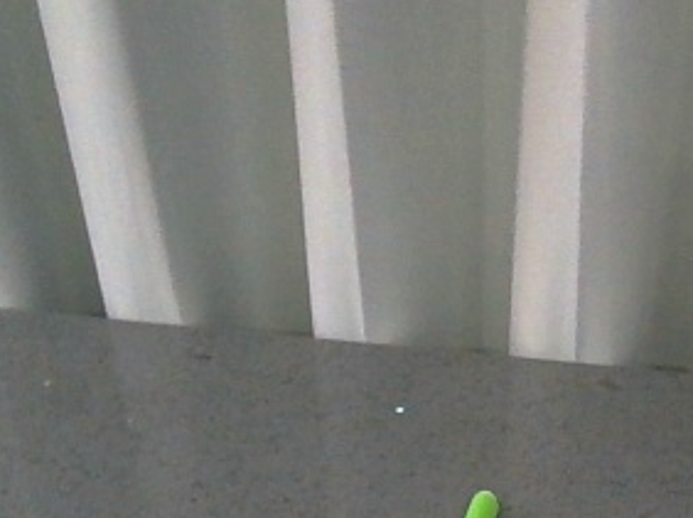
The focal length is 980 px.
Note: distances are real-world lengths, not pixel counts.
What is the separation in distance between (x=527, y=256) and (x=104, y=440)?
0.295m

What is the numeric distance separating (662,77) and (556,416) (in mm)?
222

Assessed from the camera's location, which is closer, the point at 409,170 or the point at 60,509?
the point at 60,509

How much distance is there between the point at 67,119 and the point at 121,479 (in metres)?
0.247

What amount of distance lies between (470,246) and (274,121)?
0.157 m

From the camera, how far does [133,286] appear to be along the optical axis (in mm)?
741

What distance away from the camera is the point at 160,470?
589 mm

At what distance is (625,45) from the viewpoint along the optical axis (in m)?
0.576

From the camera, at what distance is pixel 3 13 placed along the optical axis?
0.710m

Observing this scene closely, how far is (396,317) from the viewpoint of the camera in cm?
71.2

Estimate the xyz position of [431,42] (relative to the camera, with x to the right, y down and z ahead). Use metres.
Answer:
(0.055, -0.134, 0.635)

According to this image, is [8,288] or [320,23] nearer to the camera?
[320,23]

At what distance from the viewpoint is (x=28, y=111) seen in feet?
2.424

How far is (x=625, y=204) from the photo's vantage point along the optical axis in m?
0.626

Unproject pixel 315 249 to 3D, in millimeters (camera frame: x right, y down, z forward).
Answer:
(-19, -6, 690)

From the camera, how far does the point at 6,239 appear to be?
2.509 feet

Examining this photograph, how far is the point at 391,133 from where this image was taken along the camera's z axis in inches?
25.49

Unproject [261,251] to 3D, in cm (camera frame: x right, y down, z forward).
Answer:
(-6.0, -0.4, 74.8)

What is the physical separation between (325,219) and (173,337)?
0.515ft

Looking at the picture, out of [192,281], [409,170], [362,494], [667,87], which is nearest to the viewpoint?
[362,494]

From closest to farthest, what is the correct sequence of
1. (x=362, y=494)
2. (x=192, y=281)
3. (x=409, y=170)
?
(x=362, y=494) → (x=409, y=170) → (x=192, y=281)

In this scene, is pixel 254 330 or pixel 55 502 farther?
pixel 254 330
